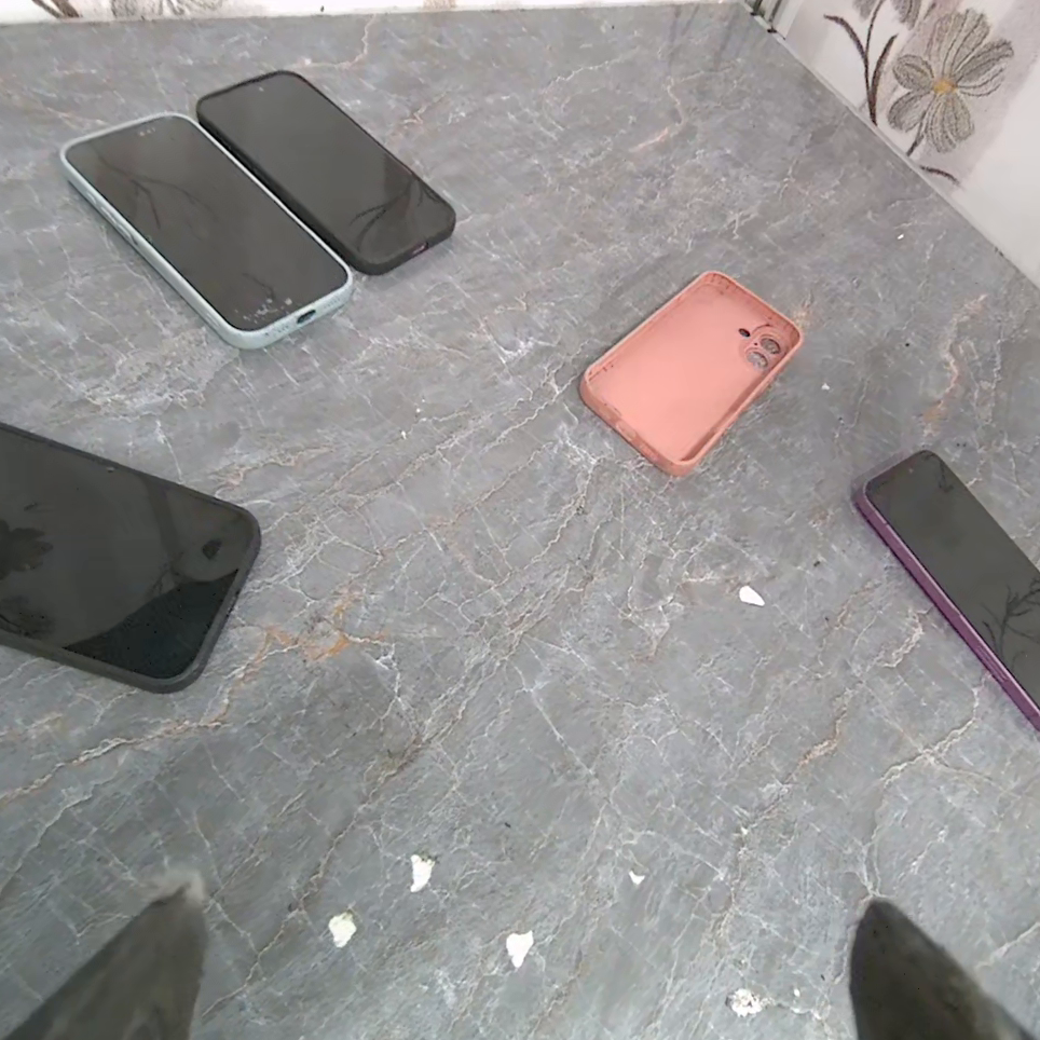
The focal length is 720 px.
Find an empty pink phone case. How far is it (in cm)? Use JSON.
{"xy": [695, 371], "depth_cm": 41.4}
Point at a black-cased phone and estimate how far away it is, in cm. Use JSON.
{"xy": [4, 541], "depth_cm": 26.5}
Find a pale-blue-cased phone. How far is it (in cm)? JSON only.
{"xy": [207, 228], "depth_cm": 36.4}
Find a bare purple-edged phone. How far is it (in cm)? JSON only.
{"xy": [986, 592], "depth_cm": 37.7}
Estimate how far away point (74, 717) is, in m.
0.249
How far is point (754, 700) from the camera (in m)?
0.320
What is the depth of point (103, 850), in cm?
23.2
